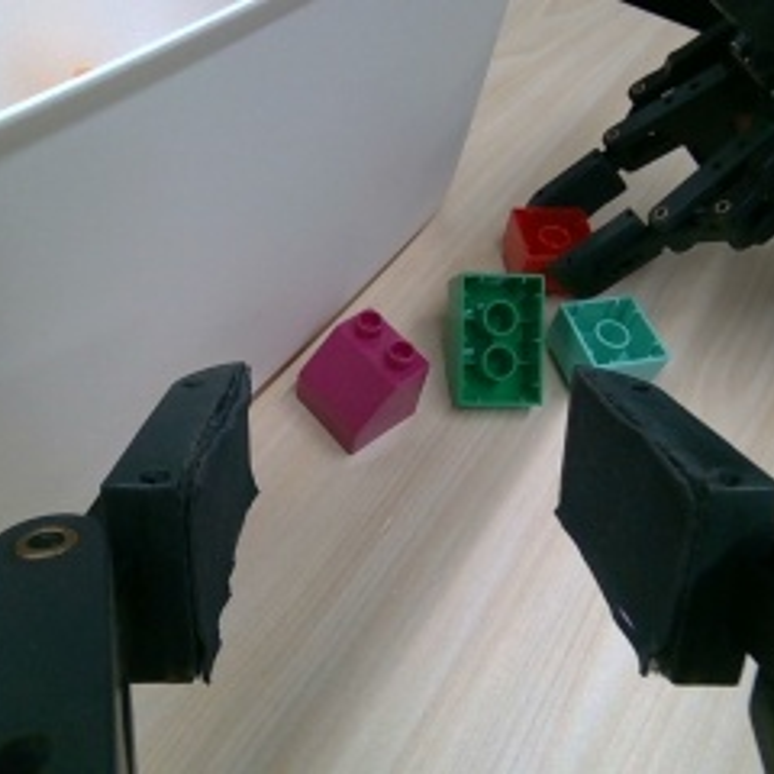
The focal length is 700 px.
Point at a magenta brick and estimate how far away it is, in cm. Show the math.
Pixel: (362, 378)
Endpoints: (319, 425), (405, 339)
Size in the image = sqrt((405 - 319)**2 + (425 - 339)**2) = 122 px
Actual size ~ 4.3 cm
Depth = focal length * actual size / size in the image = 700 * 4.3 / 122 = 24.7 cm
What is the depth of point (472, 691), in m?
0.203
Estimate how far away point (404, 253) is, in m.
0.306
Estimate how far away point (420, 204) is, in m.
0.285
